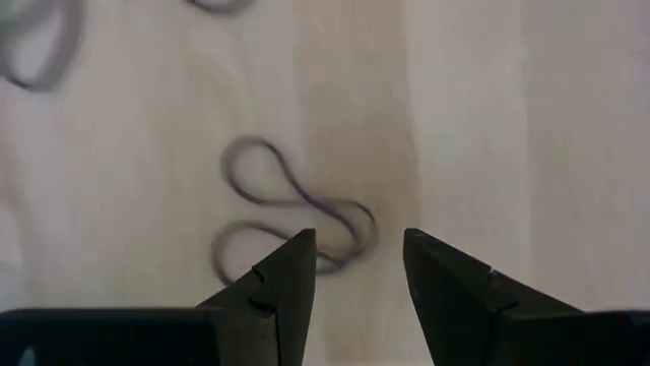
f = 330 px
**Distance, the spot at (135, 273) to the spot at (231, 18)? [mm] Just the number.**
125

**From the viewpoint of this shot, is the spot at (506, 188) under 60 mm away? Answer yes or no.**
No

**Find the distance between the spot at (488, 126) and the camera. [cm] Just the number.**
13.5

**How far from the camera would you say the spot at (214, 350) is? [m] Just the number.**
0.036

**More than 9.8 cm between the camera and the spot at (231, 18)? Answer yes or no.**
Yes

